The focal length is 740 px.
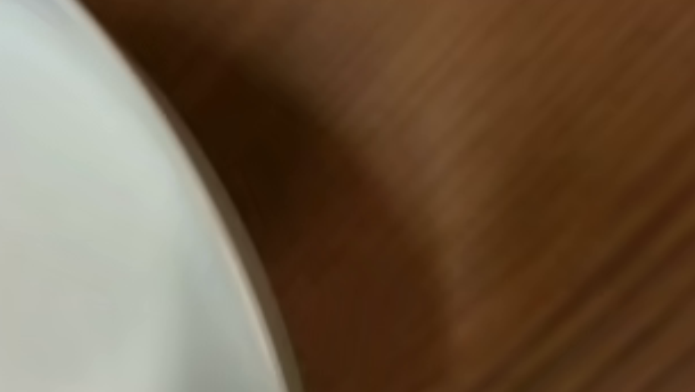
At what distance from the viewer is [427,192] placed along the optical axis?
0.564 feet

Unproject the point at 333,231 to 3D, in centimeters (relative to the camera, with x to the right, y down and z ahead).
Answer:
(-0.3, 0.9, 17.4)

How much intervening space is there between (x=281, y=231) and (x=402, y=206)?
0.03m

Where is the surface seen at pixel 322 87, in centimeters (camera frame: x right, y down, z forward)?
(-0.6, -2.5, 17.5)

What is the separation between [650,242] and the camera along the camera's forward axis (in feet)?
0.54

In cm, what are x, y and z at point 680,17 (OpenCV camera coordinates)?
(7.1, -3.8, 16.6)

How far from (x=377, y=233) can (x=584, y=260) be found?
1.84 inches

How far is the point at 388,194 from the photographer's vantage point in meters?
0.17

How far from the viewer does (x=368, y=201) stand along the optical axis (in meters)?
0.17

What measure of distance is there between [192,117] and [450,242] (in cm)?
6.8

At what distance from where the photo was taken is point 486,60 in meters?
0.17

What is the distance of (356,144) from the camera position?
17.4cm

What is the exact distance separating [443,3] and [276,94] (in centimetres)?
4.3

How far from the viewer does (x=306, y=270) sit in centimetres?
17.5

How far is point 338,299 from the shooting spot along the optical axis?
174 mm

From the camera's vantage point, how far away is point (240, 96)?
0.582 ft

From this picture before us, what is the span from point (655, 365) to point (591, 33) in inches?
2.94

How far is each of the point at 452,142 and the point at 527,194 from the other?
21 millimetres
